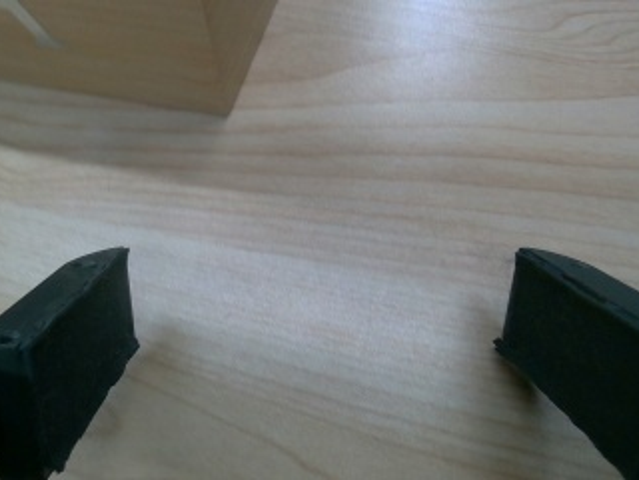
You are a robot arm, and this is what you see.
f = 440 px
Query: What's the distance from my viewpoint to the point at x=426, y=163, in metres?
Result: About 0.129 metres
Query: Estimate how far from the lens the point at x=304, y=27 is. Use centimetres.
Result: About 15.5 centimetres
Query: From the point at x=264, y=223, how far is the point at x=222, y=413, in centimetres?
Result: About 4.9 centimetres
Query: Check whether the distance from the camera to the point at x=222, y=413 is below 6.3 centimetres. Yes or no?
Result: No
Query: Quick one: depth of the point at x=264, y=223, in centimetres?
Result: About 11.8 centimetres
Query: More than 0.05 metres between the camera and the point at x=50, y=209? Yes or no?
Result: Yes
